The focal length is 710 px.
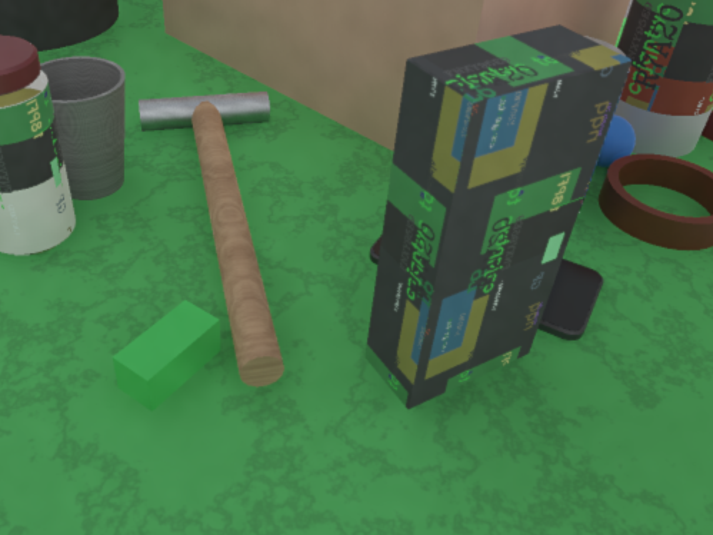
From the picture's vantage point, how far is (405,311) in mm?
366

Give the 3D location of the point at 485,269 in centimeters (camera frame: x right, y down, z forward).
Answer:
(6.2, 0.1, 35.2)

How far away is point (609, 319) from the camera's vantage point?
46.7cm

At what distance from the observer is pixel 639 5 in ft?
1.899

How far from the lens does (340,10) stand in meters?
0.570

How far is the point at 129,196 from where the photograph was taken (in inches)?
20.54

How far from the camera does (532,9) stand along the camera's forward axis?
540 millimetres

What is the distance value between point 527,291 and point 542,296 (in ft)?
0.056

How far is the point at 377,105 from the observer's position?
0.589 m

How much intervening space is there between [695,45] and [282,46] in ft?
1.100

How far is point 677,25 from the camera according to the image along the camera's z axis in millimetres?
558

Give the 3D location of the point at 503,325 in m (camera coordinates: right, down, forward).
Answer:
(0.080, 0.031, 0.398)

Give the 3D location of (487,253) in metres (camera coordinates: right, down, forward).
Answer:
(0.062, -0.007, 0.345)

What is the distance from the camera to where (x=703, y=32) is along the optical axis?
1.823ft
